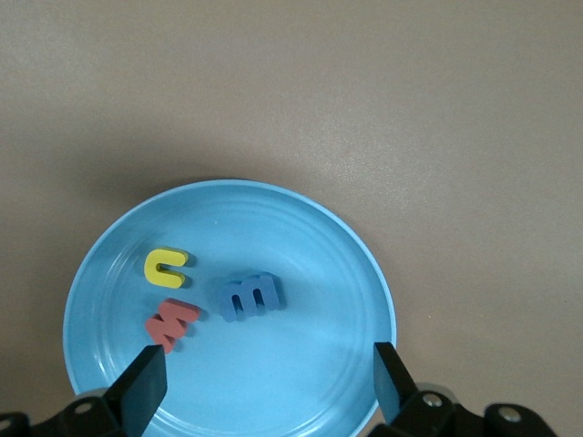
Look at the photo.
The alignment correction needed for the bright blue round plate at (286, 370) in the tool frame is 0.3 in to the right and 1.9 in down.
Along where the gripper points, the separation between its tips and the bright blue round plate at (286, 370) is 2.5 in.
